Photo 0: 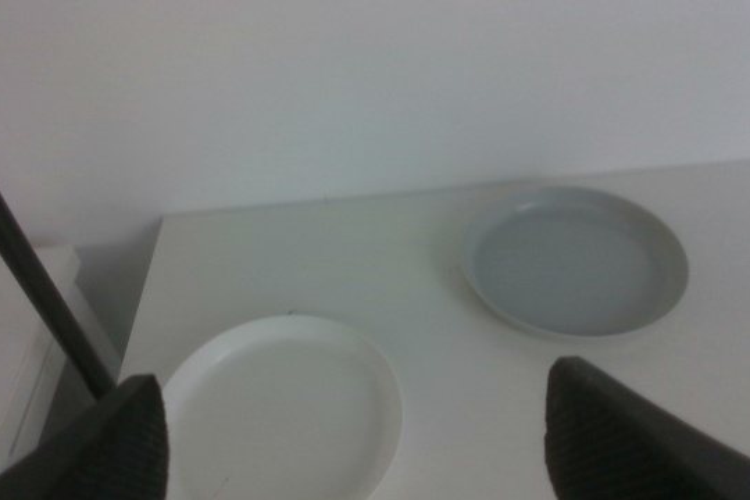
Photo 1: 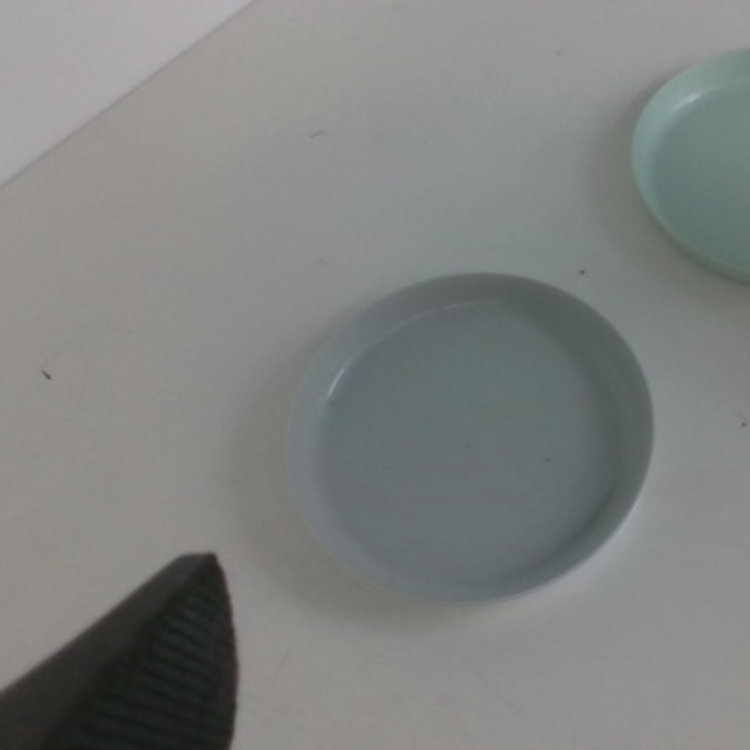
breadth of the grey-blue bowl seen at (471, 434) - 0.185 m.
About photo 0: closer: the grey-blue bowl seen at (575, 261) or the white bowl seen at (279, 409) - The white bowl.
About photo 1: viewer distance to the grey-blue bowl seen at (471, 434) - 0.499 m.
